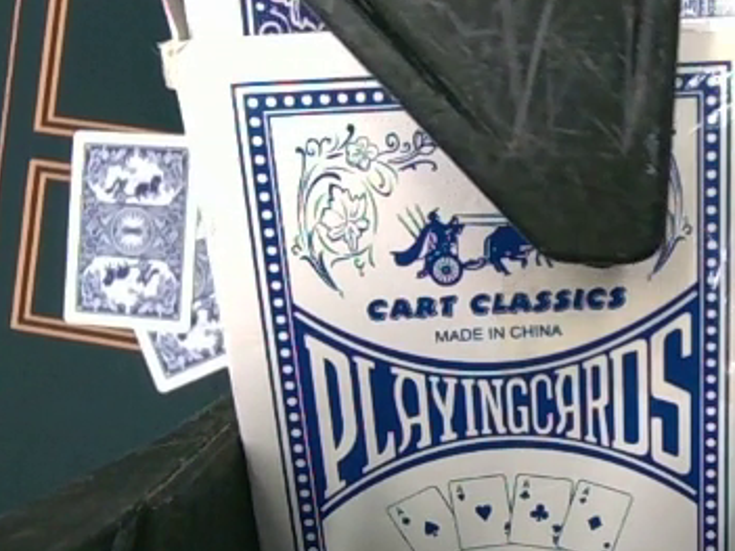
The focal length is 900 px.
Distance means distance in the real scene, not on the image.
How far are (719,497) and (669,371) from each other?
0.017 m

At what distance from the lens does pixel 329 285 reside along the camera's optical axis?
101 millimetres

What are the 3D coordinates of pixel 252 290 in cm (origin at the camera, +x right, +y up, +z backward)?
(-1.2, -0.1, -10.3)

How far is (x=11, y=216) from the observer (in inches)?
17.94

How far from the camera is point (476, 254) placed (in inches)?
3.75

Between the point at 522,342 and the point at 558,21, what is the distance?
0.037 metres

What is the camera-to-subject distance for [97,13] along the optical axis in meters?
0.436

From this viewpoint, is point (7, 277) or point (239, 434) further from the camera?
point (7, 277)

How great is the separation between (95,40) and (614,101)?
39.8cm

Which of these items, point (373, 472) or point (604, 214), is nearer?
point (604, 214)

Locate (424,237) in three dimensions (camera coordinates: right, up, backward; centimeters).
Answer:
(0.6, 0.4, -9.6)

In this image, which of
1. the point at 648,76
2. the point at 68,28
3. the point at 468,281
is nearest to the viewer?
the point at 648,76

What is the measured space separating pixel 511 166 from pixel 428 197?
16 millimetres

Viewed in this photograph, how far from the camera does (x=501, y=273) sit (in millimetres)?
95

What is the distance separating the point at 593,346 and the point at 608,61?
0.033m

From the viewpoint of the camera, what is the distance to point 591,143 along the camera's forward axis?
0.078 meters

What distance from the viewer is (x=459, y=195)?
0.308 ft

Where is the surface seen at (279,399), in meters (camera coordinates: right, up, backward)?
(-0.009, -0.014, -0.107)

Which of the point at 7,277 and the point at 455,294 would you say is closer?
the point at 455,294

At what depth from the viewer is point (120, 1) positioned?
0.432 metres

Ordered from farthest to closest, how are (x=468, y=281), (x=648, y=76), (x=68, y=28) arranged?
(x=68, y=28)
(x=468, y=281)
(x=648, y=76)

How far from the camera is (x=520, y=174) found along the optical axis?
80 millimetres
